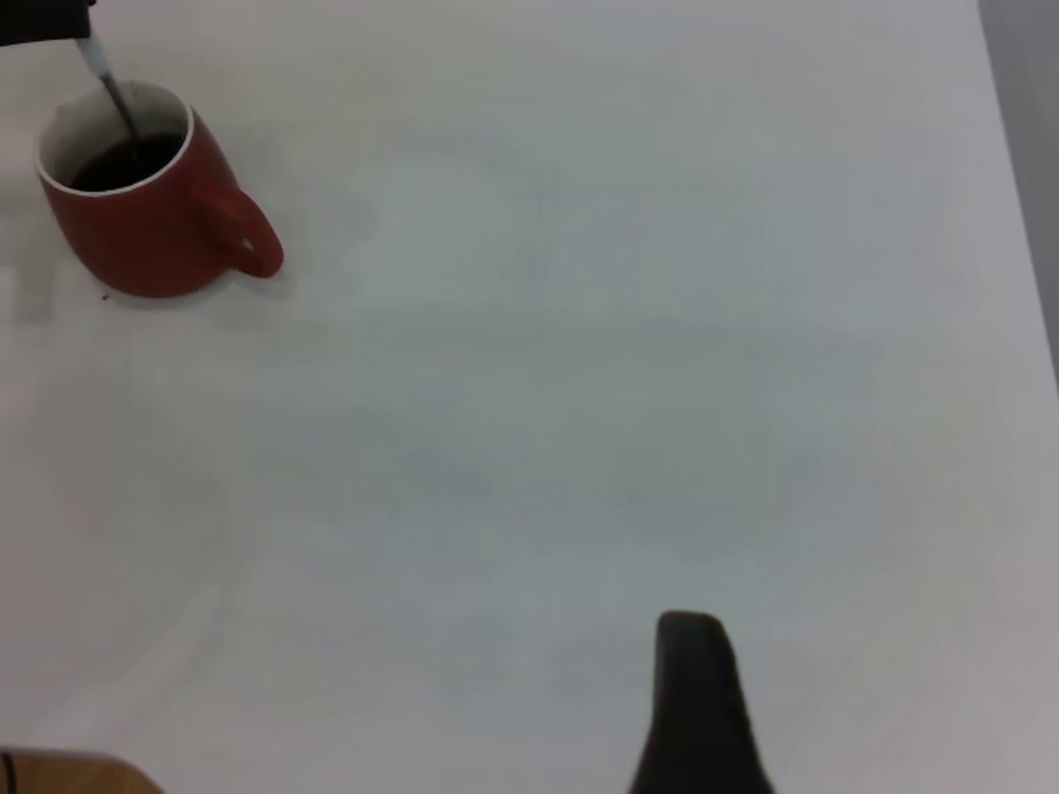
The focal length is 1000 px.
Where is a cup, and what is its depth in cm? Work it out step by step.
Pixel: (141, 207)
Edge pixels: (73, 251), (222, 154)
Apparent size = √((222 - 73)² + (251 - 154)²) = 178 px
Physical size ≈ 9.6 cm
Depth = focal length × physical size / apparent size = 1000 × 9.6 / 178 = 53.9 cm
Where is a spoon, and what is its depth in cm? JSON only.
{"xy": [113, 100], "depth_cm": 55.0}
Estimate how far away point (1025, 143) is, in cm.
75.2
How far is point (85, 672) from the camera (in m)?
0.475
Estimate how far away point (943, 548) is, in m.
0.503
